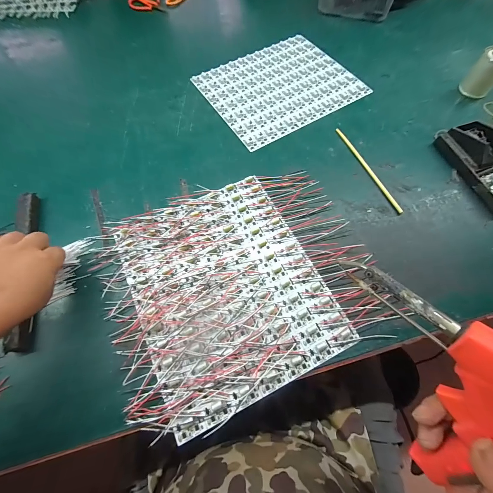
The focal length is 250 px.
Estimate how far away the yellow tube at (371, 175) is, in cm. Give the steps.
Edge pixels: (336, 128), (402, 214)
Real size ≈ 18.1 cm
Size in the image = √((402 - 336)² + (214 - 128)²) = 108 px
Depth = focal length × real size / size in the image = 250 × 18.1 / 108 = 41.9 cm
